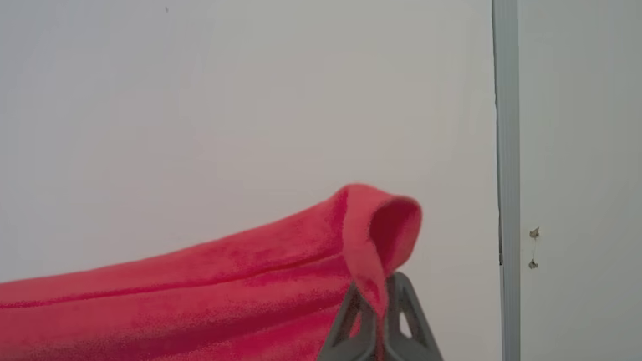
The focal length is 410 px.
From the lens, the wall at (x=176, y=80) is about 42 centimetres away.
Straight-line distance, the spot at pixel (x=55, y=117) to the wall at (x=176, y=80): 11 centimetres.
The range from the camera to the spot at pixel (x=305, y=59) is 42 centimetres.
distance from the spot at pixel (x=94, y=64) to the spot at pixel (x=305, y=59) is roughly 20 centimetres
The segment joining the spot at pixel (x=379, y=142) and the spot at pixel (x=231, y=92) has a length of 15 centimetres.
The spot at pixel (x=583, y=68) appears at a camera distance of 43 centimetres.
